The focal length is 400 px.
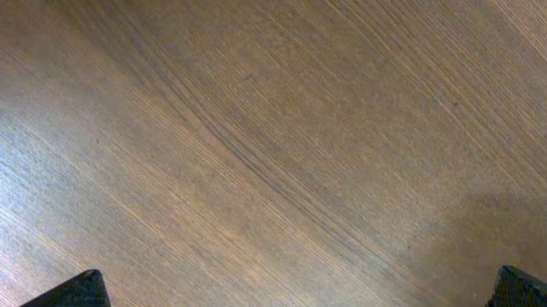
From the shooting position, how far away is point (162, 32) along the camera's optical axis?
1.204 ft

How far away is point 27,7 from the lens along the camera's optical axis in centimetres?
36.7

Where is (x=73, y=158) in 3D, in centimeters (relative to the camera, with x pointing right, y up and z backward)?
(-18.6, -0.4, -38.3)

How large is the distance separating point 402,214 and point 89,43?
33.6 centimetres

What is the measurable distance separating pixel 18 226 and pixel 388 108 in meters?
0.37

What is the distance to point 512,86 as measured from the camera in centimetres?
36.4

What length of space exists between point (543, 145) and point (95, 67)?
0.44 metres

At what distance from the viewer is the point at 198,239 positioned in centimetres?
39.0

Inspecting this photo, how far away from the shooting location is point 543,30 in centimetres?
35.7

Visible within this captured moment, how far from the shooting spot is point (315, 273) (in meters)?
0.39

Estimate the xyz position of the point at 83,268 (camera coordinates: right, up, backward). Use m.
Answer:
(-0.184, -0.112, -0.396)

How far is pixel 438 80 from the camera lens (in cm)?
36.5

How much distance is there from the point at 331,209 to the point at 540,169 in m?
0.21

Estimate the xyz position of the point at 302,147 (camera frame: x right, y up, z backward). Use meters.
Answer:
(0.028, 0.006, -0.376)

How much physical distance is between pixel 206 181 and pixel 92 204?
11.0 centimetres

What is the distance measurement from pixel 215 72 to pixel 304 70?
82 mm

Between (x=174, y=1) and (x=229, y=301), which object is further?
(x=229, y=301)

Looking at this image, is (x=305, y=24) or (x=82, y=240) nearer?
(x=305, y=24)

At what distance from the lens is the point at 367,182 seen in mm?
379

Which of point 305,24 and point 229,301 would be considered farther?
point 229,301

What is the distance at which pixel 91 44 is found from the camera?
370 mm
